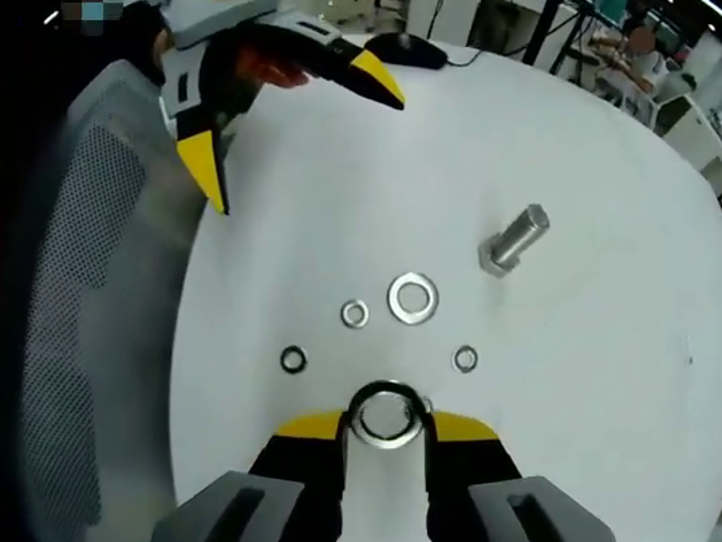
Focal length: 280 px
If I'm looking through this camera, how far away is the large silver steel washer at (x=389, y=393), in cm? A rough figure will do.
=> 13 cm
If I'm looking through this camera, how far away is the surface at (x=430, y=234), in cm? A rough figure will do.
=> 21 cm
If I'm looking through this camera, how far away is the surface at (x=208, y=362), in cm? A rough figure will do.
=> 18 cm
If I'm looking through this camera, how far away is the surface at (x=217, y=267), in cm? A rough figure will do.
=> 20 cm
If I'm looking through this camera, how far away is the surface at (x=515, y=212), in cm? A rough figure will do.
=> 22 cm
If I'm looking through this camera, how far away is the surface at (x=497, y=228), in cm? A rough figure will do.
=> 21 cm
